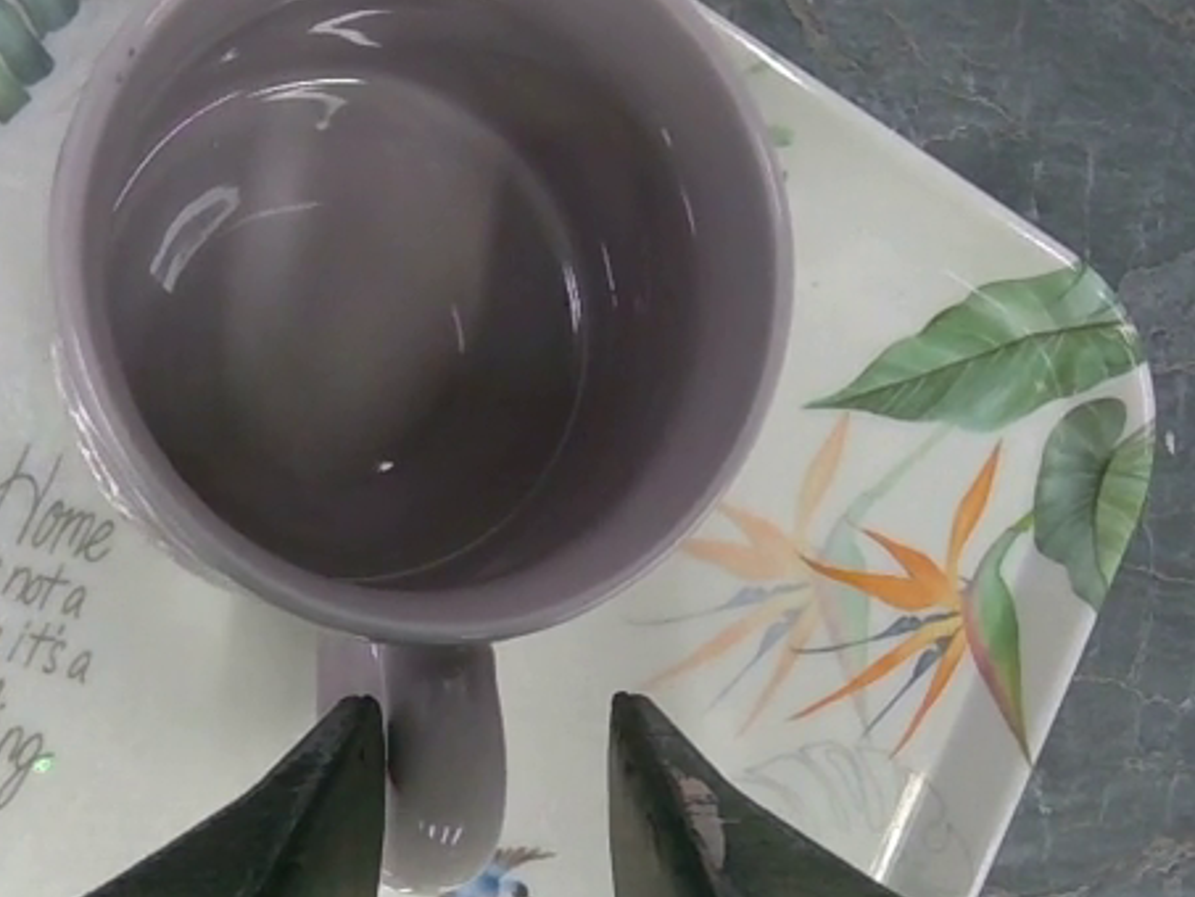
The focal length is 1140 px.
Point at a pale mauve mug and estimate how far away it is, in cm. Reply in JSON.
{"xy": [420, 225], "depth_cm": 19.2}
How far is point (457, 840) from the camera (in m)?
0.16
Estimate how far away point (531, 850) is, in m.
0.24
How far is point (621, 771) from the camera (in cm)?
12.9
